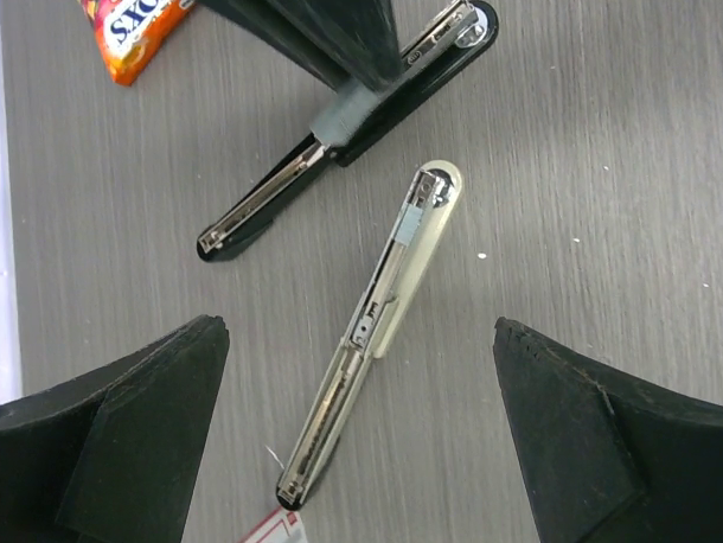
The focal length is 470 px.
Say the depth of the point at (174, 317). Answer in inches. It's 17.0 inches away.
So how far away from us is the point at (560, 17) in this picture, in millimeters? Roughly 304 millimeters.
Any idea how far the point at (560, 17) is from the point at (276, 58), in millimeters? Just about 219 millimeters.
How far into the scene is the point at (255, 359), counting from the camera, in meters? 0.399 meters or so.
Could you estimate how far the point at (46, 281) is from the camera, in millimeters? The point at (46, 281) sits about 501 millimeters away.
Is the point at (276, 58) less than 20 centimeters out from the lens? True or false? false
